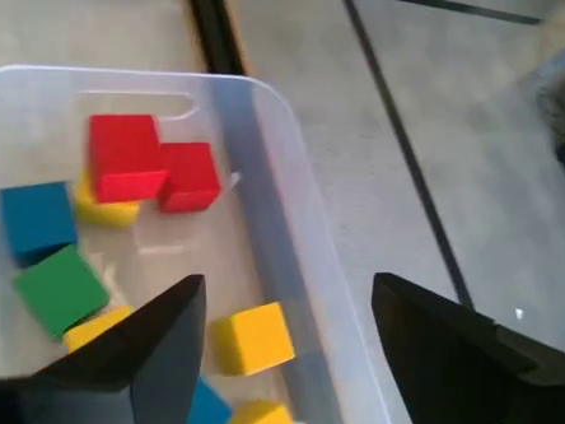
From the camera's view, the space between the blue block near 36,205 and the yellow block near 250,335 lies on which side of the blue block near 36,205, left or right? right
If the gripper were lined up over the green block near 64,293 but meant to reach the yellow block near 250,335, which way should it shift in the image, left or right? right
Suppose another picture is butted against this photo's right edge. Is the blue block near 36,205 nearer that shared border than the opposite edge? no
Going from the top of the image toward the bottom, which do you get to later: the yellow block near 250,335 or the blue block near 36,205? the yellow block
